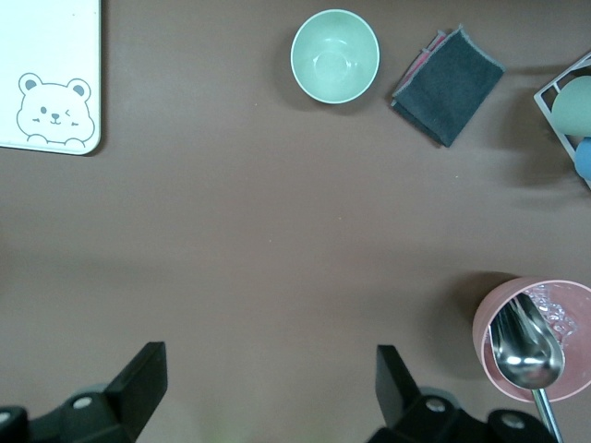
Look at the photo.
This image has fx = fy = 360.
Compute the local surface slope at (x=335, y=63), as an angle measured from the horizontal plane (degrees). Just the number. 7
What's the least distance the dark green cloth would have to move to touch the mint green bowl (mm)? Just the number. 42
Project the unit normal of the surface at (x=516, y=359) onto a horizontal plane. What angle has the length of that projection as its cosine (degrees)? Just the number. 61
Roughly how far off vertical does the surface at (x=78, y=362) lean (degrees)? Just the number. 90
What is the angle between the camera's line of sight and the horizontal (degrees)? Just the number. 80
